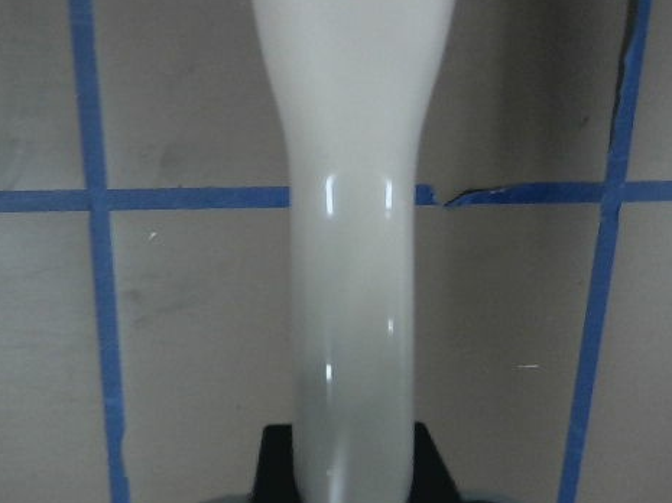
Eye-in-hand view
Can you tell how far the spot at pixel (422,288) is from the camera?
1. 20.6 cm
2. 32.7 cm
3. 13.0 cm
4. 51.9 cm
2. 32.7 cm
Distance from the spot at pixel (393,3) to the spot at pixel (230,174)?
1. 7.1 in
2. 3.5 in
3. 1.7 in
1. 7.1 in
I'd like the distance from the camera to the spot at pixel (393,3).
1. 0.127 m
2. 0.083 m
1. 0.127 m
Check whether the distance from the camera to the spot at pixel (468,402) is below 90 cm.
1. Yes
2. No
1. Yes
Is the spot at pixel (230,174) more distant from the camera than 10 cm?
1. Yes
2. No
1. Yes
